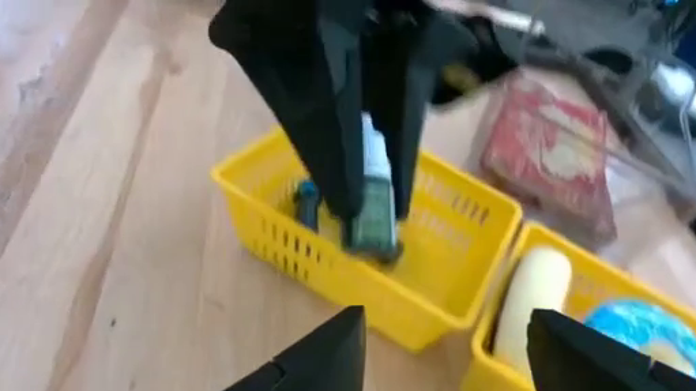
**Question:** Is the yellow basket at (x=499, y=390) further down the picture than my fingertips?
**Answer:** Yep.

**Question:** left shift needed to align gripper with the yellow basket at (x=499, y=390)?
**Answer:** Nope

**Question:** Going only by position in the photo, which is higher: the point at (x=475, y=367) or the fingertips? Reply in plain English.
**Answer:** In the photo, the fingertips appear higher than the point at (x=475, y=367).

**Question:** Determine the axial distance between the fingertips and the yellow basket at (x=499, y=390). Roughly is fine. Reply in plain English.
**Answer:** Moving straight along its axis, the tool tip reaches the level of the yellow basket at (x=499, y=390) after 0.08m.

